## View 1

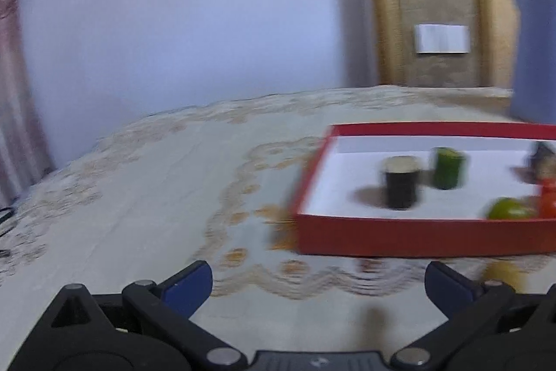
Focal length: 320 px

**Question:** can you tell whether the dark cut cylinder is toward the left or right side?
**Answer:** right

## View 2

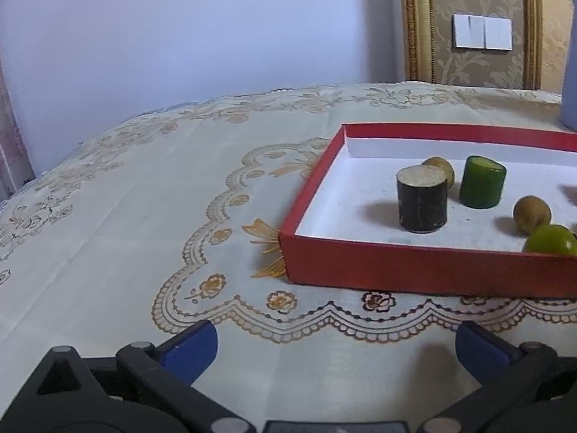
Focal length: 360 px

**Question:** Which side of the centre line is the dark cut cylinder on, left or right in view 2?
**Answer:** right

